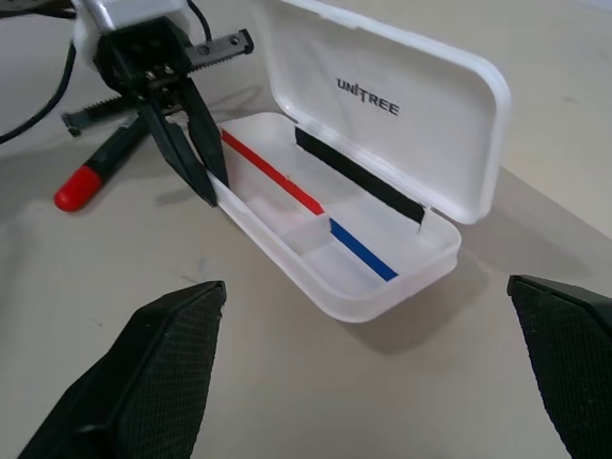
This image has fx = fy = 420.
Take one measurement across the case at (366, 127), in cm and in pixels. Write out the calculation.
Actual size ≈ 13.1 cm
Edges: (316, 302), (395, 28)
Size in the image = √((395 − 316)² + (302 − 28)²) = 285 px
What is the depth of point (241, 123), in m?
0.33
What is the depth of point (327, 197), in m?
0.28
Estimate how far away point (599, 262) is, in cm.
25.7
